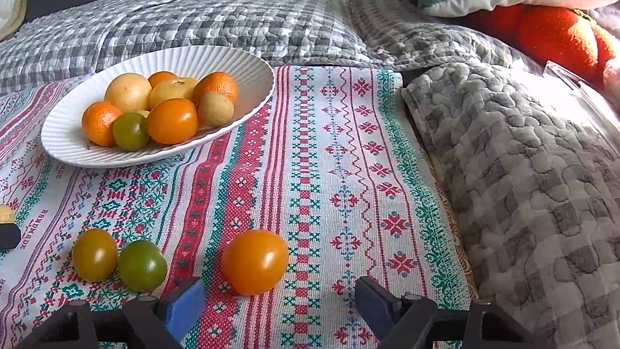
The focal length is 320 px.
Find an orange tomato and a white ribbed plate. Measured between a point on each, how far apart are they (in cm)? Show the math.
Orange tomato: at (255, 260), depth ≈ 14.9 cm
White ribbed plate: at (64, 142), depth ≈ 21.2 cm
Offset across the image ≈ 18.1 cm
Depth offset = 21.2 - 14.9 = 6.3 cm
Straight-line distance = √(offset across the image² + depth offset²) = √(18.1² + 6.3²) = 19.2 cm
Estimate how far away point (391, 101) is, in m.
0.29
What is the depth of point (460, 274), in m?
0.16
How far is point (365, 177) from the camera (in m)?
0.22
